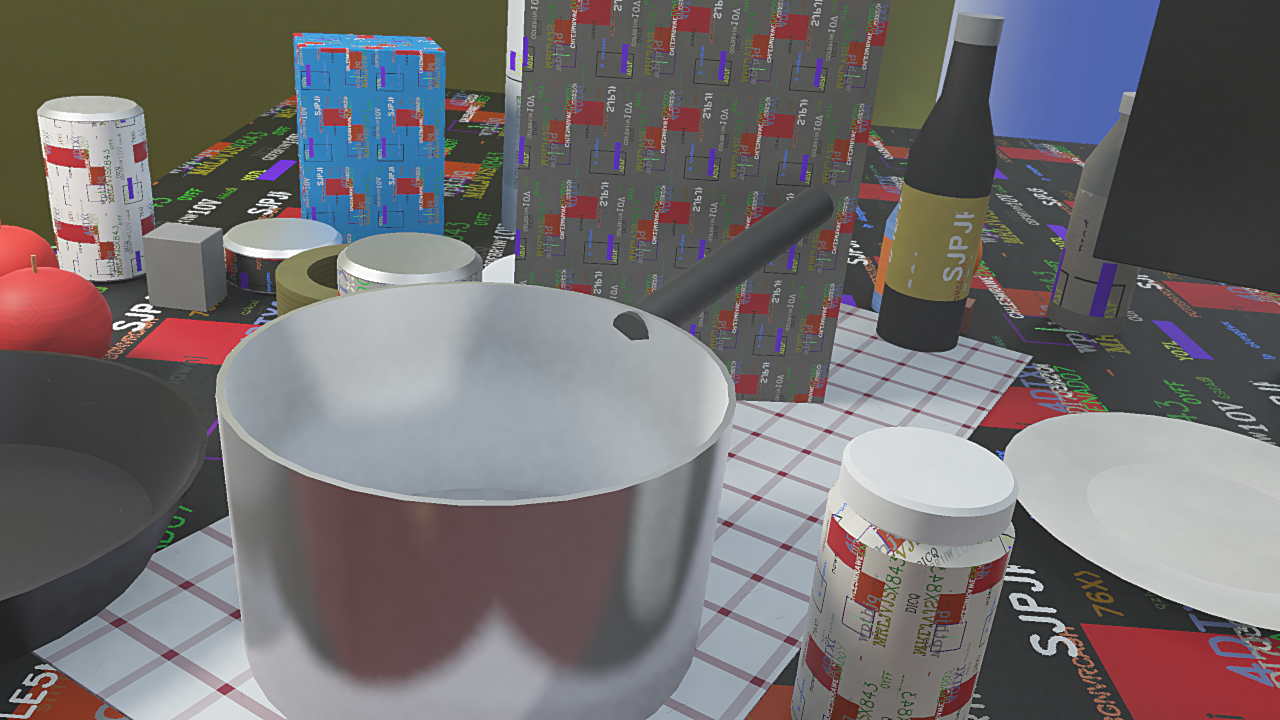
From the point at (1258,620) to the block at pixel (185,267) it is 661 millimeters.
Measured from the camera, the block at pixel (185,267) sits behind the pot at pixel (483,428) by 189 millimeters.
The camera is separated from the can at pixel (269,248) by 777 millimeters.
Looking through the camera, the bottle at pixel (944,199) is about 746 millimeters away.
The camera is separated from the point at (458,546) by 350 millimeters.
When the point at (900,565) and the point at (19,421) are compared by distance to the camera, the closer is the point at (900,565).
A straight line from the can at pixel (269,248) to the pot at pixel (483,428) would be 313 millimeters long.
